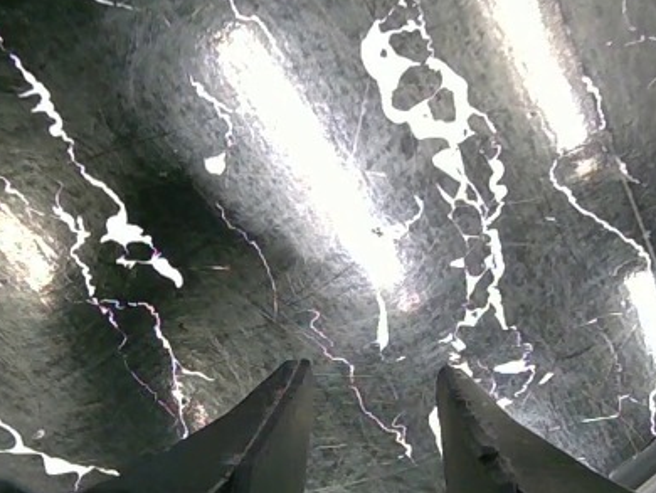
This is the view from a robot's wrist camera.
Could you estimate how far the spot at pixel (463, 47) is from the camera? Tell me briefly. It's about 0.196m away.
Which one is closer up, the spot at pixel (285, 382) or the spot at pixel (26, 26)? Tell me briefly. The spot at pixel (285, 382) is closest.
Quick one: depth of the spot at pixel (26, 31)? Tell me briefly. I'd say 0.166m.
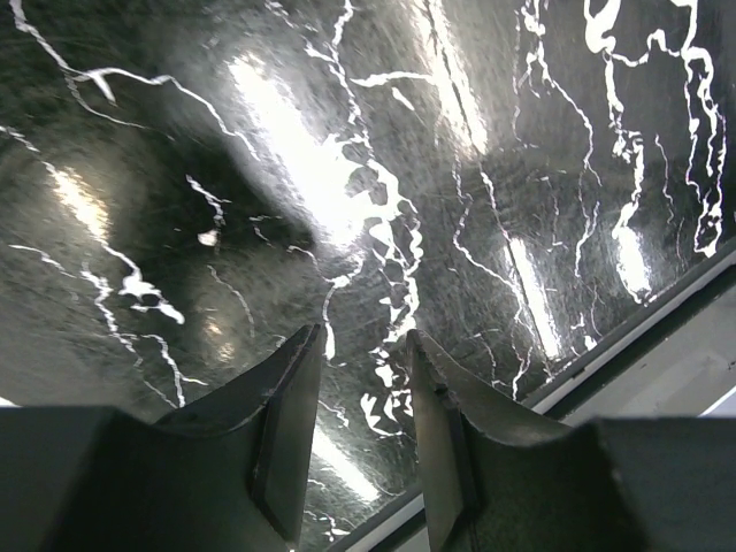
Could you estimate how far the spot at pixel (505, 169) is from the camera? Tell me briefly. It's about 0.205m away.
Which one is closer up, the spot at pixel (674, 133) or the spot at pixel (407, 64)? Tell me briefly. The spot at pixel (407, 64) is closest.
Quick one: depth of the spot at pixel (380, 165)? Tell me briefly. I'd say 0.180m.
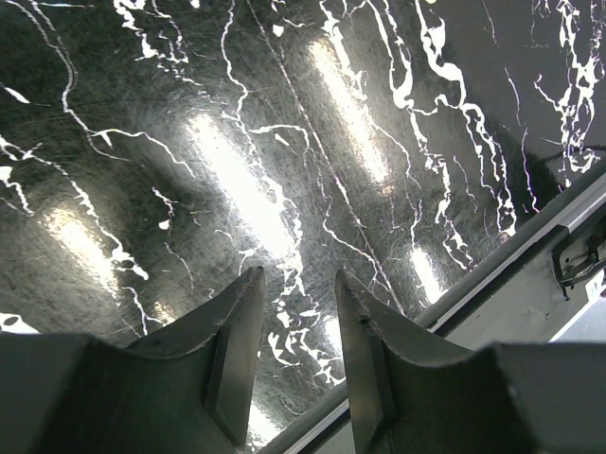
Could you estimate how far the spot at pixel (507, 229) is from the camera? Tell me briefly. It's about 0.351m away.
Which one is closer up, the spot at pixel (434, 274) or the spot at pixel (297, 181)? Tell me briefly. The spot at pixel (297, 181) is closest.
Quick one: depth of the spot at pixel (566, 244)? Tell me briefly. I'd say 0.384m.
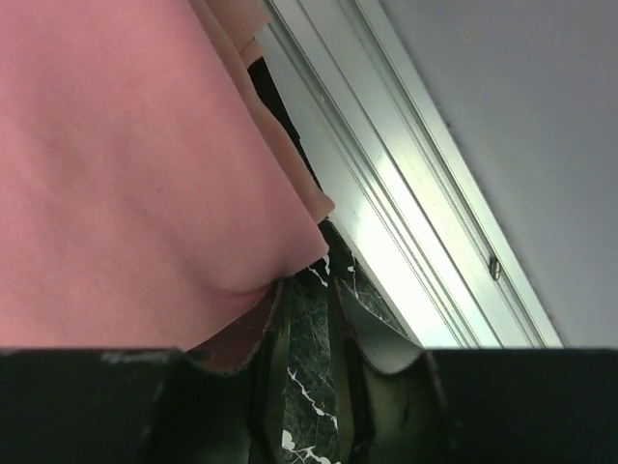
Could you estimate how far the spot at pixel (66, 295) is from the camera? Tell me briefly. It's about 0.107m away.
Which one is closer up, the spot at pixel (33, 216) or the spot at pixel (432, 154)? Tell me briefly. The spot at pixel (33, 216) is closest.
Quick one: depth of the spot at pixel (317, 274)? Tell me briefly. I'd say 0.166m.
